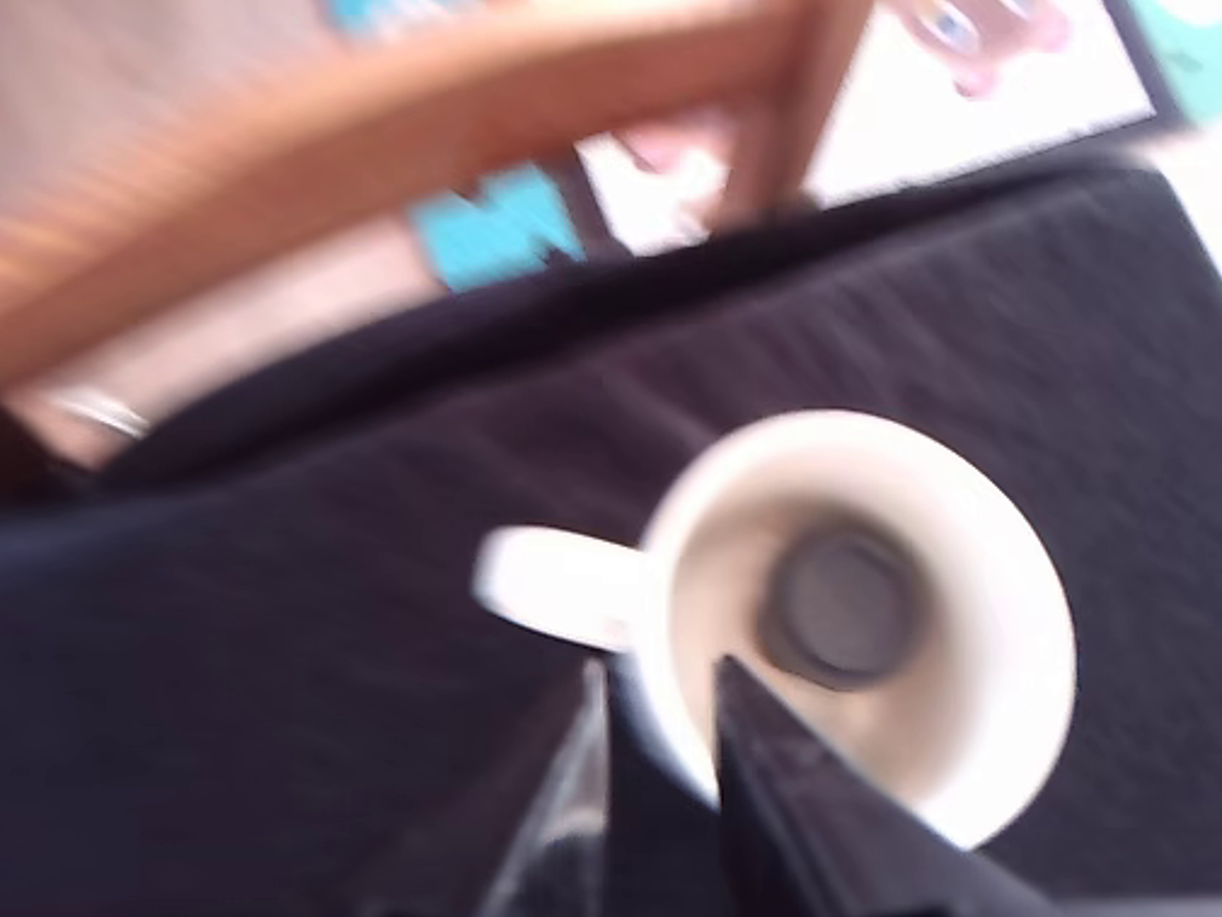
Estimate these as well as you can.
Query: The grey coffee capsule width? In meters, please.
Result: 0.034
Query: How far away does the grey coffee capsule sit from the point where this was shot? In meters, please.
Result: 0.236
Query: I want to know how far the cup is from the camera. In meters, please.
Result: 0.210
